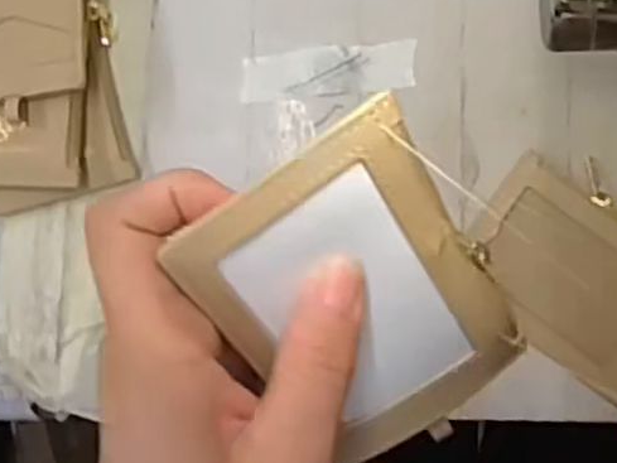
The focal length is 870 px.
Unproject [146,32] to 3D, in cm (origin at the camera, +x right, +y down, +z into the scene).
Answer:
(-8.3, -10.2, 44.9)

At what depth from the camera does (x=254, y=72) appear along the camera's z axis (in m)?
0.438

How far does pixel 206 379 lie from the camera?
226 mm

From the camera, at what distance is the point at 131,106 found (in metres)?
0.442

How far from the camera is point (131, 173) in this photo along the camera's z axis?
0.432 meters

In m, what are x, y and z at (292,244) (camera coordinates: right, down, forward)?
(-0.004, 0.003, 0.238)

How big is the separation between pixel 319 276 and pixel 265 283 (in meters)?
0.015

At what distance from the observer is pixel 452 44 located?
43.2cm

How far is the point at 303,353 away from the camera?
23.2cm

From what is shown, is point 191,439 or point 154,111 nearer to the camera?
point 191,439

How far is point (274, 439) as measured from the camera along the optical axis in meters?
0.227

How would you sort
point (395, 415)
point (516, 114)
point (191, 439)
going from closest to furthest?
point (191, 439), point (395, 415), point (516, 114)

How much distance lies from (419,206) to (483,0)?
22.6 centimetres

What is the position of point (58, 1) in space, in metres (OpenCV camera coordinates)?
(-0.120, -0.110, 0.422)

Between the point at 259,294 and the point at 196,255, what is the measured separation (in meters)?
0.023

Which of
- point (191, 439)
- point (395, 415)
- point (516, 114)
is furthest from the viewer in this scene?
point (516, 114)

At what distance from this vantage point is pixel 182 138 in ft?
1.437

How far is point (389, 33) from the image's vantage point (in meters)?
0.436

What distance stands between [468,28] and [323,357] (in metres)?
0.254

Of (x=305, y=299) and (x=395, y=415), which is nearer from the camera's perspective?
(x=305, y=299)

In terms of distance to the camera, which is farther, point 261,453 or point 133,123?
point 133,123

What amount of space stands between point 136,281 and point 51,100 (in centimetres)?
22.4

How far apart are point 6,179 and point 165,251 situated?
234 millimetres
